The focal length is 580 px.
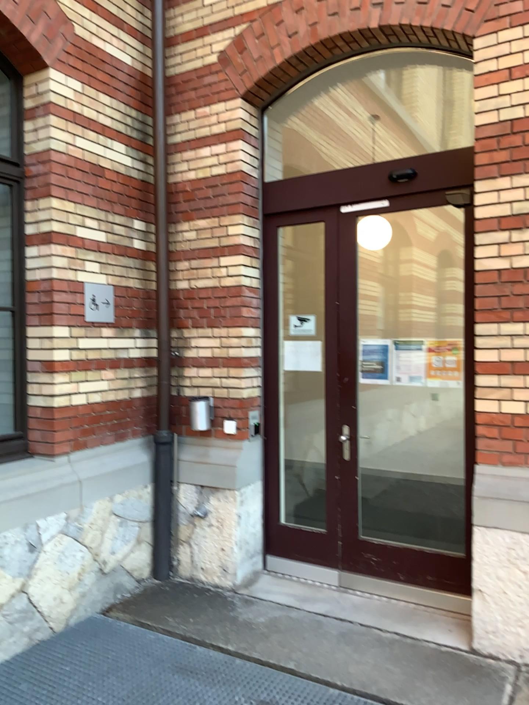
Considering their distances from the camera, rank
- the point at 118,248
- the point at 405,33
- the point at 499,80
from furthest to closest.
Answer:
the point at 118,248, the point at 405,33, the point at 499,80

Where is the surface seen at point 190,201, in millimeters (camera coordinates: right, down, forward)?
(-521, -1024, 4145)

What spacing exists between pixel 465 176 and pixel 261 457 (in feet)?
7.52

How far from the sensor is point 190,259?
415 centimetres

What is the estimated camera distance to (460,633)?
10.6 feet

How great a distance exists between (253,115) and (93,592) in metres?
3.35

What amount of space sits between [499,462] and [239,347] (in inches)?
70.3

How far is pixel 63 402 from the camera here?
3605mm

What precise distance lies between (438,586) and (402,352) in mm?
1461

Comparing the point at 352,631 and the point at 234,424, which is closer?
the point at 352,631

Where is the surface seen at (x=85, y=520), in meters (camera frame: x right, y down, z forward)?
(-1.11, 1.10, 3.64)

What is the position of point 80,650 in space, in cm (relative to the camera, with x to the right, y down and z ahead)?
(-99, 165, 315)

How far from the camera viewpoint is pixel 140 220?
13.9 feet

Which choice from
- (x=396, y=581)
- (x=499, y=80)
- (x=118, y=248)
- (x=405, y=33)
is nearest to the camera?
(x=499, y=80)

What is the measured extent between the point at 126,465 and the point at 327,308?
1.74 meters

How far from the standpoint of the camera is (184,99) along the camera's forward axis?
416 cm

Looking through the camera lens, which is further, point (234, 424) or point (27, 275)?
point (234, 424)

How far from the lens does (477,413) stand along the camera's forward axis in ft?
10.4

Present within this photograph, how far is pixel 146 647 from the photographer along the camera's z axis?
3162mm

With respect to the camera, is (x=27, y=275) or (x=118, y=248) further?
(x=118, y=248)

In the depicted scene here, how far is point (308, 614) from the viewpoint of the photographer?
3455mm

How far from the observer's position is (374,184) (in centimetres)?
377

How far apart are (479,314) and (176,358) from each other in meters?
2.11
